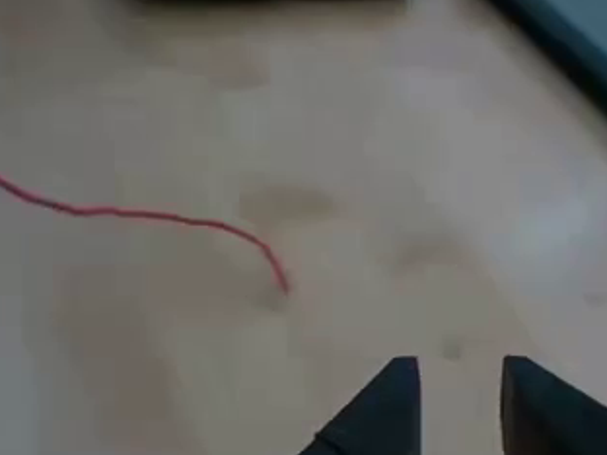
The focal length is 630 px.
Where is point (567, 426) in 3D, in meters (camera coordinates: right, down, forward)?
(0.032, 0.024, 0.072)

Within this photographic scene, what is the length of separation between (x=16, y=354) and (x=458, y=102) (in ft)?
0.80

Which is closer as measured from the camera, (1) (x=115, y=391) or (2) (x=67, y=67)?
(1) (x=115, y=391)

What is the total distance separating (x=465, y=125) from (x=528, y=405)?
0.877 feet

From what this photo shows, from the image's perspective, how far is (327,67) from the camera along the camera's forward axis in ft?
1.18

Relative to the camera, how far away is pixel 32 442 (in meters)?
0.20

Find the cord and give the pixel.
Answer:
(8,185)

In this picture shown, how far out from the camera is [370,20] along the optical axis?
40.1 centimetres

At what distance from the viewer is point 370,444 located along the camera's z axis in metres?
0.07

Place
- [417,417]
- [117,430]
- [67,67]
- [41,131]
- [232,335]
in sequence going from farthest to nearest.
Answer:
[67,67]
[41,131]
[232,335]
[117,430]
[417,417]

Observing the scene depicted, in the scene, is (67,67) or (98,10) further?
(98,10)

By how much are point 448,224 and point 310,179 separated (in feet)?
0.22

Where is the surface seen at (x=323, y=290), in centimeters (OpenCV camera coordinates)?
(0.9, 2.5, 24.8)

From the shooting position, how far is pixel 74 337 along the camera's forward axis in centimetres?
22.9

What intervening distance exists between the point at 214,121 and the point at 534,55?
20.5cm

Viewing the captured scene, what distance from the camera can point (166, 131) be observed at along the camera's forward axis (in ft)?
1.02

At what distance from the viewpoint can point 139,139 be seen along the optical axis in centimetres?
30.6

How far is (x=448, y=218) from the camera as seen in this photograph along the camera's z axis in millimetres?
279
